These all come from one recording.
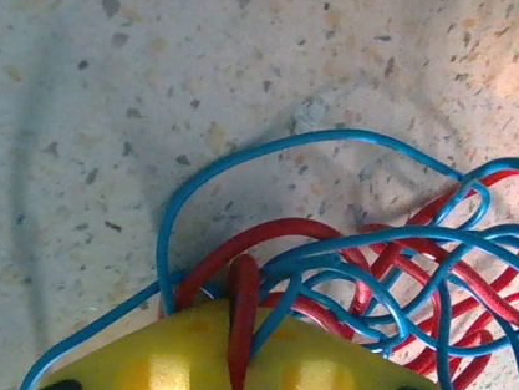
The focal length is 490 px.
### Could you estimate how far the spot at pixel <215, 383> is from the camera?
roughly 0.066 m

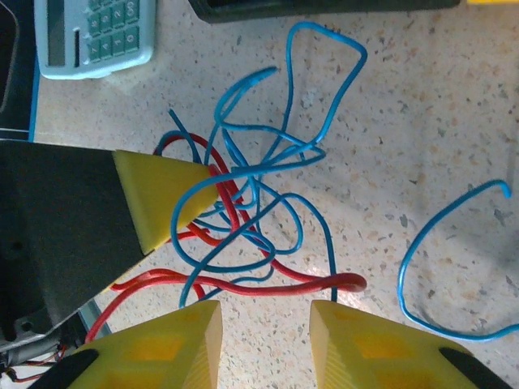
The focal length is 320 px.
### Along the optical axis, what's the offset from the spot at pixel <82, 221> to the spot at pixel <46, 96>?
roughly 0.342 m

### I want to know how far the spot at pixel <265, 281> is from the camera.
roughly 0.178 m

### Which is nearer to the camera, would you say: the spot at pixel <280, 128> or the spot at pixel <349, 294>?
the spot at pixel <349, 294>

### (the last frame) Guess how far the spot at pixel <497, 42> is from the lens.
roughly 0.105 m

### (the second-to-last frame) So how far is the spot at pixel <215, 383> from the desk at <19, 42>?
roughly 0.051 m

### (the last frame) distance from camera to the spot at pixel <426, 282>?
roughly 0.122 m

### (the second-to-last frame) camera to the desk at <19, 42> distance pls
roughly 0.057 m

